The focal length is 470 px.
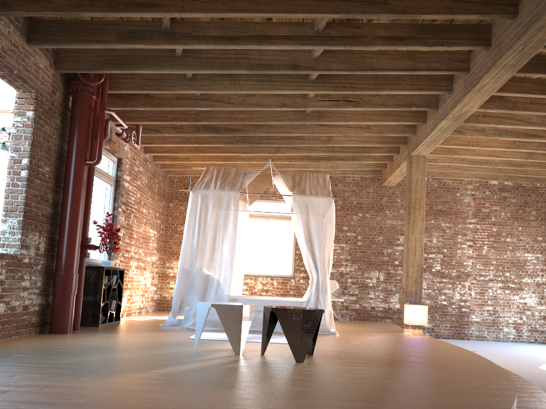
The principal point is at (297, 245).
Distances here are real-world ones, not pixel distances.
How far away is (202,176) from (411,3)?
4.41 meters

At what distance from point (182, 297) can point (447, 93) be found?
4.73 meters

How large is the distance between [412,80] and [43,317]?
5.50 m

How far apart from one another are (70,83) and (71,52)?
0.37 metres

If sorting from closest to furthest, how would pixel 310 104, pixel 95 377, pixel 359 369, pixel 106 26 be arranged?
pixel 95 377
pixel 359 369
pixel 106 26
pixel 310 104

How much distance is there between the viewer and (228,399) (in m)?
2.81

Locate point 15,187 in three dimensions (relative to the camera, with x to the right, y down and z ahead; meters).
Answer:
(-3.04, -0.63, 5.09)

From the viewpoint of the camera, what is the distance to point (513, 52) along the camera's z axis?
4.67 m

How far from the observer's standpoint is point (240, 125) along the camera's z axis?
26.0 feet

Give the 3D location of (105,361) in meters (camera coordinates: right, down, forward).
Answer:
(-1.56, 0.96, 3.85)

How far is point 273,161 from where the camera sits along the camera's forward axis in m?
9.67

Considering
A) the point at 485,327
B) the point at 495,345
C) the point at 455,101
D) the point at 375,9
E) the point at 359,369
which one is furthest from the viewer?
the point at 485,327

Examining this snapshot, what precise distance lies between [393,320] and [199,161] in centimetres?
552

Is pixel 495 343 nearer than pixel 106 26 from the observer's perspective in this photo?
No

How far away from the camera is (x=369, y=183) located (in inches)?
430

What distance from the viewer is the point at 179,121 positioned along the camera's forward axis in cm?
731

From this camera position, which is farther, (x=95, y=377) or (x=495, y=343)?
(x=495, y=343)

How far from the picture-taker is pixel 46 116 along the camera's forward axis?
213 inches

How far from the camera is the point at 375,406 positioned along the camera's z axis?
2826 millimetres

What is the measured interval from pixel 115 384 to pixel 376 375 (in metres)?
2.02

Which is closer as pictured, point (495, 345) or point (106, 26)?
point (106, 26)

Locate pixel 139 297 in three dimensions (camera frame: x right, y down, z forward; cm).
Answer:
(-307, 104, 921)

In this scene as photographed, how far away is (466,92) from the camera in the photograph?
5.73 metres
